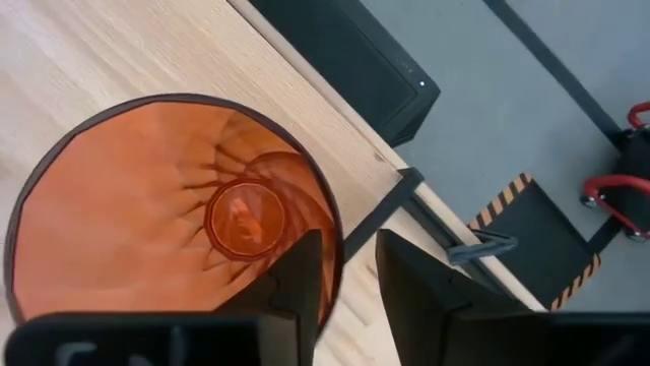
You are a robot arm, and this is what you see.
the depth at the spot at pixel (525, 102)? 145.2 cm
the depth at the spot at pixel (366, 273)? 40.9 cm
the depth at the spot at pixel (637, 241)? 149.0 cm
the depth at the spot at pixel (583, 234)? 145.4 cm
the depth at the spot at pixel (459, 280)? 7.2 cm
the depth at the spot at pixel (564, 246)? 144.5 cm
